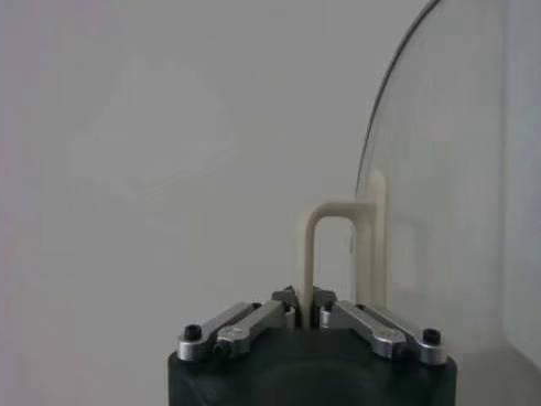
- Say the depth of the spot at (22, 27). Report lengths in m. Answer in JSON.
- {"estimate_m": 0.574}
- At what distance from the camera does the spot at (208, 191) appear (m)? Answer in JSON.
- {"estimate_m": 0.584}
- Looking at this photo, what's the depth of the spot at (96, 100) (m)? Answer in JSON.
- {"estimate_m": 0.576}
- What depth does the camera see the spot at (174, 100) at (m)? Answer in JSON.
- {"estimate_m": 0.566}
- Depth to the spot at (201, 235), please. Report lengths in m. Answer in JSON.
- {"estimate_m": 0.592}
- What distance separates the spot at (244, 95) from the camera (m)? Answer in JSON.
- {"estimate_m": 0.565}
